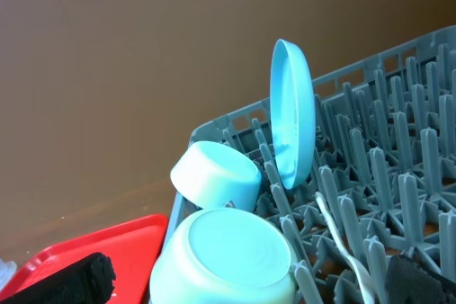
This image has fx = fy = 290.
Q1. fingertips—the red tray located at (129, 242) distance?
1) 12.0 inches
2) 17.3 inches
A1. 2

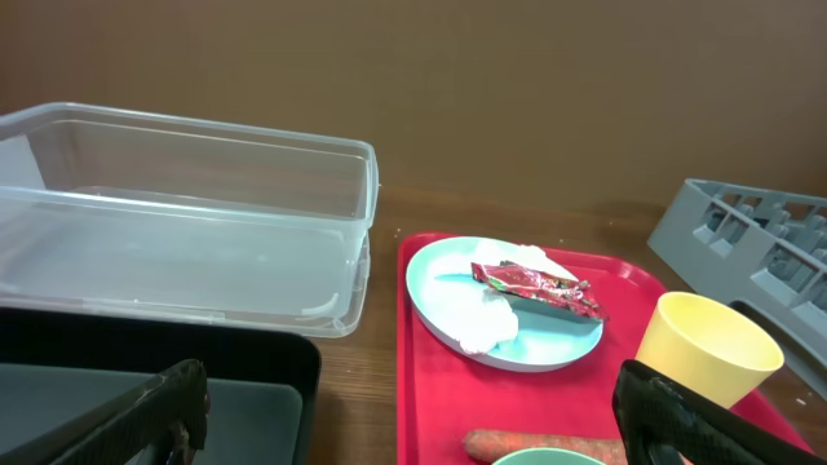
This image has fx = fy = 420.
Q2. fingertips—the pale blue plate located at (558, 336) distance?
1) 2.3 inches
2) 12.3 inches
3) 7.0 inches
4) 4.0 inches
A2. 2

